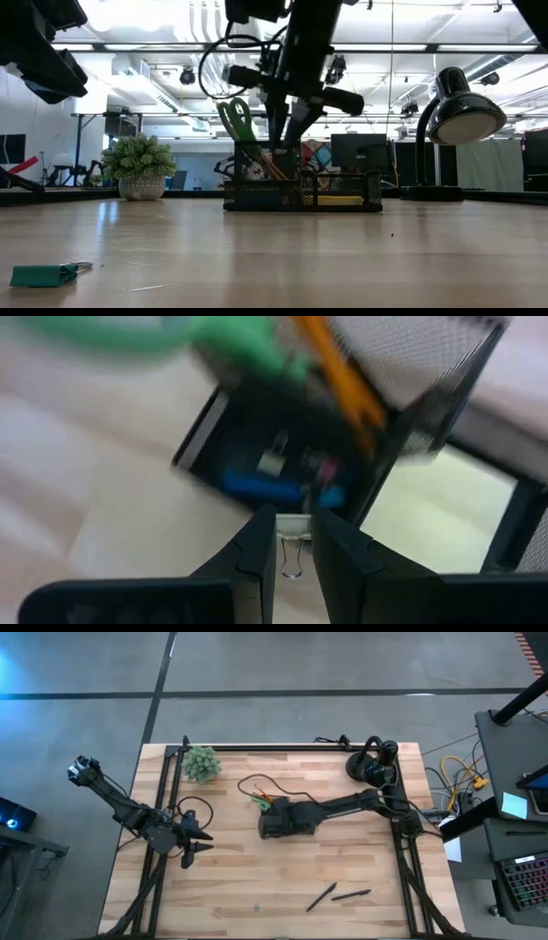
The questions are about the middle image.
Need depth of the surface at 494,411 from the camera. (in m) 0.181m
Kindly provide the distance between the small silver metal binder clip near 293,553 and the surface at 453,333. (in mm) 183mm
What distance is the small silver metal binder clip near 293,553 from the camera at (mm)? 185mm
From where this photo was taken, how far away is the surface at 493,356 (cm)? 18.4cm
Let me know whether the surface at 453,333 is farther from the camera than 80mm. Yep
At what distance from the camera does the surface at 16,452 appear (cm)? 21.1cm
